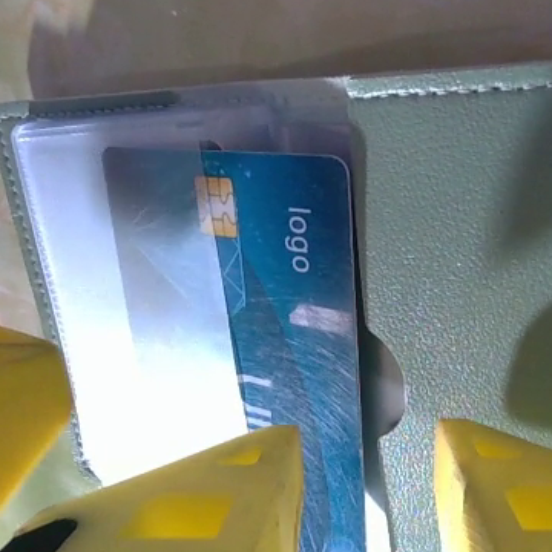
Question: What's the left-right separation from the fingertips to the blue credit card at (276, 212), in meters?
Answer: left by 0.015

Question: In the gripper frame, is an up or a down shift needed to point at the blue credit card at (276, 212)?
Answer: up

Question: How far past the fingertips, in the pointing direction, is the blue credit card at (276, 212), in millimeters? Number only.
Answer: 21

